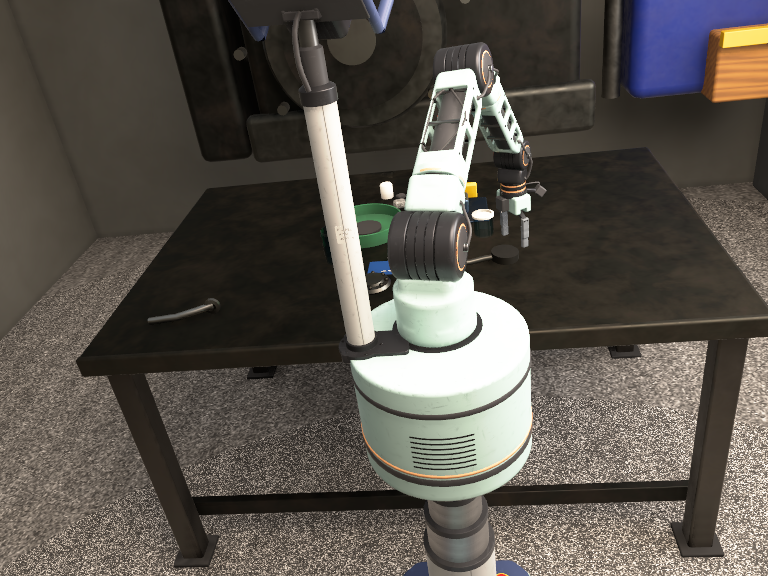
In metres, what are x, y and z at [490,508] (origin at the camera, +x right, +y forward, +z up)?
(0.349, 2.232, -0.723)

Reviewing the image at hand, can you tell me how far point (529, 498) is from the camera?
2.05 meters

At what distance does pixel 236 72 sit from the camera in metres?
2.79

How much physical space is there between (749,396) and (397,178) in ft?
5.03

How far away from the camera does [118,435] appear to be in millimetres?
2792

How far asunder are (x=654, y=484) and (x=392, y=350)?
118.7 cm

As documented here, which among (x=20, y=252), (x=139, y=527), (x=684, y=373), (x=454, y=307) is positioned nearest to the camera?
(x=454, y=307)

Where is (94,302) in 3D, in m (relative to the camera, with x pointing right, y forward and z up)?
(-1.620, 3.811, -0.081)

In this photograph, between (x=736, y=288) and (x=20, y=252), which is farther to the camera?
(x=20, y=252)

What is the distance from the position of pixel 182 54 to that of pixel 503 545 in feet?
7.12

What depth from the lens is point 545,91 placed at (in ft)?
8.61

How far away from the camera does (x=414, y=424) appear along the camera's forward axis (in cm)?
118.0

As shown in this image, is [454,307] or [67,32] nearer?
[454,307]

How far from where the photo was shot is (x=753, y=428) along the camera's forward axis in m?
2.38

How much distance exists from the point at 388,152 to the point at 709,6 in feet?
6.32

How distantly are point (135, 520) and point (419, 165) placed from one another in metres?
1.80

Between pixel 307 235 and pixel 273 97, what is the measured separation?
83.4 centimetres

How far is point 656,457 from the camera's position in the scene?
91.65 inches

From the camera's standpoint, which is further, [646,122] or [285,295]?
[646,122]

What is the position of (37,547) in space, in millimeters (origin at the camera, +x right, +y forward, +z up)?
(-1188, 2335, -890)

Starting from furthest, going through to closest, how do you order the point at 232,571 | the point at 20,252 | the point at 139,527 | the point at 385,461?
the point at 20,252 → the point at 139,527 → the point at 232,571 → the point at 385,461

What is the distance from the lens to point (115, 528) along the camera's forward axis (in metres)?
2.36

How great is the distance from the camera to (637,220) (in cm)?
200.7
